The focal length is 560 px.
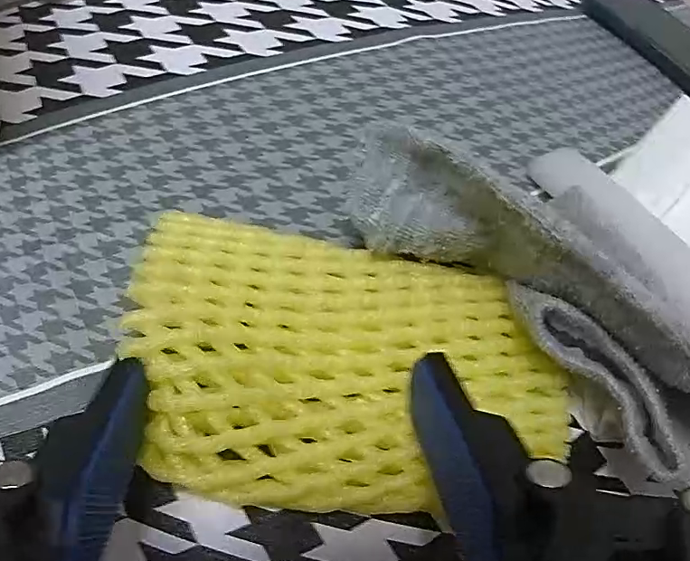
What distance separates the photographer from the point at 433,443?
4.18 inches

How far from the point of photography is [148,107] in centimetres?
19.2

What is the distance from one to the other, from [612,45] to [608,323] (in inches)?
9.69

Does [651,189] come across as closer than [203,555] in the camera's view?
No

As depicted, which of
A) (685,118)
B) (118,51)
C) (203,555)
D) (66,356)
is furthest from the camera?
(118,51)

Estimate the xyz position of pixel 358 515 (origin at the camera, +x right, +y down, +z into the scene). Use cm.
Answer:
(0.4, 5.3, 11.8)

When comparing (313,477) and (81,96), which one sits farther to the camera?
(81,96)

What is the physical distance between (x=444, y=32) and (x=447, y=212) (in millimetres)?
162

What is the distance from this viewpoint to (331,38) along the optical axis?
0.24 m

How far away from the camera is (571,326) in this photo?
12.2 centimetres

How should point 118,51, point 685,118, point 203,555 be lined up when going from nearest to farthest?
point 203,555 < point 685,118 < point 118,51

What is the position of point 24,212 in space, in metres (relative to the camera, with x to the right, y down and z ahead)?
(-0.100, -0.020, 0.154)

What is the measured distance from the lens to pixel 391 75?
0.735 feet

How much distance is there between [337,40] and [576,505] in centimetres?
21.9

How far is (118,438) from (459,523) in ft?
0.20

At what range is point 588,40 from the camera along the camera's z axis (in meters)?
0.28

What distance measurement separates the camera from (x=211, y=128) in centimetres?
18.7

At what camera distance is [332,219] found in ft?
0.56

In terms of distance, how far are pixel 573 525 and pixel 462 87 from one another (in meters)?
0.20

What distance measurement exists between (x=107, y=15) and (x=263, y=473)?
0.23 m

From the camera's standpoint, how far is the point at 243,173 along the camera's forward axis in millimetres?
176

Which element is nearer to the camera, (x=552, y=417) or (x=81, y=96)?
(x=552, y=417)

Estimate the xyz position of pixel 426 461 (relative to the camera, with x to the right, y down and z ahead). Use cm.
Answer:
(1.8, 3.9, 11.5)
